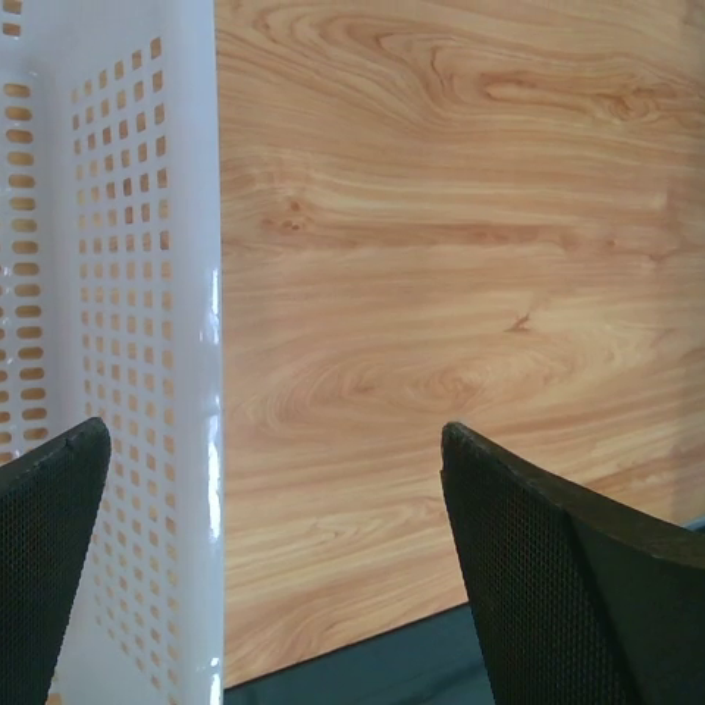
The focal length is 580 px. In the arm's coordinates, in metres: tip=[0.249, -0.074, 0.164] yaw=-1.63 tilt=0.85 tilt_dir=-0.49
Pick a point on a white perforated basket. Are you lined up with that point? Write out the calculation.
White perforated basket: pixel (8, 157)
Going straight down, the gripper lands at: (141, 364)
Gap right in the image ~ -0.059 m
Gap up in the image ~ 0.095 m
Image right, in the arm's axes = (cos(yaw), sin(yaw)) = (cos(-1.63), sin(-1.63)) = (-0.059, -0.998)
Image up, in the arm's axes = (-sin(yaw), cos(yaw)) = (0.998, -0.059)
Move = gap right * image right + gap up * image up = -0.059 * (-0.059, -0.998) + 0.095 * (0.998, -0.059) = (0.098, 0.053) m
Goal = tip + move = (0.249, -0.074) + (0.098, 0.053) = (0.347, -0.021) m
Length of the move = sqrt(0.098**2 + 0.053**2) = 0.111 m
Lined up (within 0.02 m)? 0.111 >= 0.02, so no
